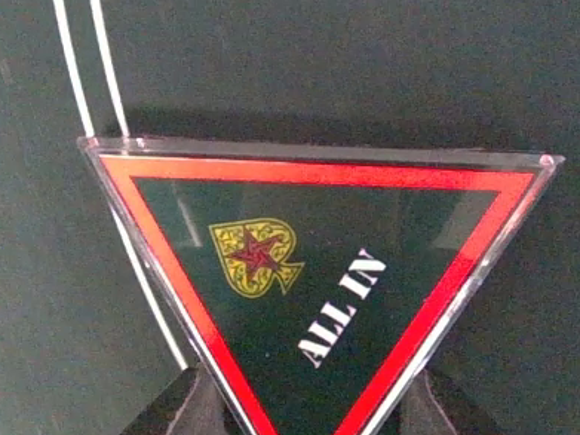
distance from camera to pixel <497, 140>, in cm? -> 9.1 centimeters.
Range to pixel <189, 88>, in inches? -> Its depth is about 3.6 inches.
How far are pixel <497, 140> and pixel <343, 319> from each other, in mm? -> About 37 millimeters, straight-line.
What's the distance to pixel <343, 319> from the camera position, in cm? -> I'd say 8.5 centimeters.
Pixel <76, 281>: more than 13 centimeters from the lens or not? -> no
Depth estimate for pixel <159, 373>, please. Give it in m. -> 0.099 meters.
